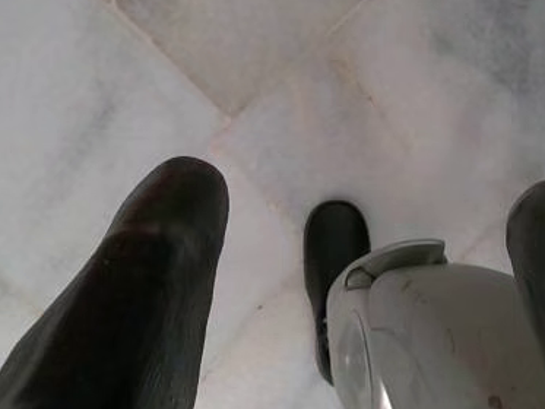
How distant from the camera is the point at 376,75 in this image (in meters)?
0.619

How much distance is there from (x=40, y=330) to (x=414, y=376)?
15.3cm

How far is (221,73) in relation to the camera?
2.054ft

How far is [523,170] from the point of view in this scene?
621 millimetres

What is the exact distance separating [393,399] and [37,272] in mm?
533

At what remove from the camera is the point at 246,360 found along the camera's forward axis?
25.55 inches

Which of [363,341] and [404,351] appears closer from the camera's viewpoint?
[404,351]

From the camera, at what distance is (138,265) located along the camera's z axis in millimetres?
70

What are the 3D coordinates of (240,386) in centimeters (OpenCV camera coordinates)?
(-3.3, 19.4, 65.2)

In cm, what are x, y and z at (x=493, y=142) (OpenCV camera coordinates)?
(23.8, -6.7, 62.0)

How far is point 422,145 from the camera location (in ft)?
2.047

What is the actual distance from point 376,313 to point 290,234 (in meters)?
0.385

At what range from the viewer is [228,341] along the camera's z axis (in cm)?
64.9

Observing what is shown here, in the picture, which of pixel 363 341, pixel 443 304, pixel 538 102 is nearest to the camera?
pixel 443 304

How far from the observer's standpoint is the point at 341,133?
62.6 cm

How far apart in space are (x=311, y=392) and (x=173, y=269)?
0.610 metres

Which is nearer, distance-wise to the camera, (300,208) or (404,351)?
(404,351)

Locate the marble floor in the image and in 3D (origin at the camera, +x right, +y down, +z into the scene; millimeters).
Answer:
(297, 16), at (26, -198, 617)
